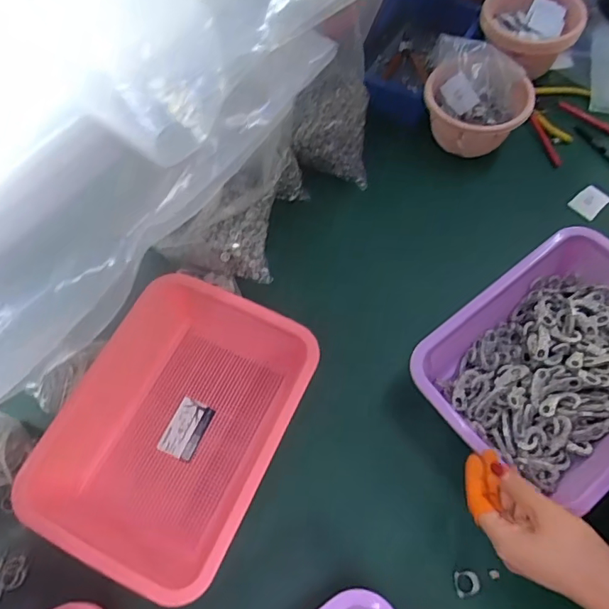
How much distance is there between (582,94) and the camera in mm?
864

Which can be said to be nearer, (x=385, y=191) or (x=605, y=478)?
(x=605, y=478)

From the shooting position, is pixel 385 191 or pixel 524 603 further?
pixel 385 191

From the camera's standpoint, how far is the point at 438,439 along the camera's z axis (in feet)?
1.912

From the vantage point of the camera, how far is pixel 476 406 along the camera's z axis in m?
0.582

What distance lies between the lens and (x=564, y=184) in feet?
2.562

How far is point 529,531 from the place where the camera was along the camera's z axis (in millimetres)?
385

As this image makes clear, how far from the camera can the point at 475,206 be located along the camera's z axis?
2.656 ft

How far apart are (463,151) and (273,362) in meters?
0.456

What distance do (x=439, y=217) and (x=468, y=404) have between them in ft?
1.119

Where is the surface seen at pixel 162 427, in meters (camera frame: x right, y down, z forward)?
(-0.171, 0.149, 0.611)

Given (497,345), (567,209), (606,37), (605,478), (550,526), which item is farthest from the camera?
(606,37)

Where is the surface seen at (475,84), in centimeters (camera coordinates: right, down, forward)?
(26.0, -33.4, 76.9)

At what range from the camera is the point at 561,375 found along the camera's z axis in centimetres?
57.4

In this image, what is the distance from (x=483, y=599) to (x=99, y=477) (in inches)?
17.08

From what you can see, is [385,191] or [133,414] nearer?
[133,414]

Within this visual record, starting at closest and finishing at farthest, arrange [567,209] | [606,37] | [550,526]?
[550,526] < [567,209] < [606,37]

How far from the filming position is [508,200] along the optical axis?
80.4 centimetres

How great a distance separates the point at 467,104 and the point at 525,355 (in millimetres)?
405

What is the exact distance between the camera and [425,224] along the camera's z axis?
2.649ft

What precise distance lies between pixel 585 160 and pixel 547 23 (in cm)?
24.0

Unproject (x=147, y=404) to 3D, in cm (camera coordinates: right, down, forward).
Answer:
(-19.2, 12.2, 61.6)

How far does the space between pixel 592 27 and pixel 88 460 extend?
1.059m
